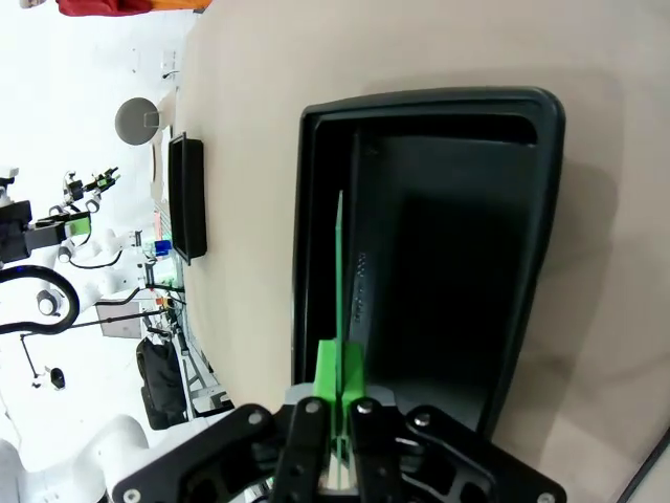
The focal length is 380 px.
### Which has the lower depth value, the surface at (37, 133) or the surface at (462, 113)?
Looks like the surface at (462, 113).

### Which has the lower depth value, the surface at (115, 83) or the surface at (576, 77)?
Looks like the surface at (576, 77).

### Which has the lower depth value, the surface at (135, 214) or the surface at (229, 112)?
Looks like the surface at (229, 112).

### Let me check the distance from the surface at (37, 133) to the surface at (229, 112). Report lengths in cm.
Around 294.0 centimetres, point to point.

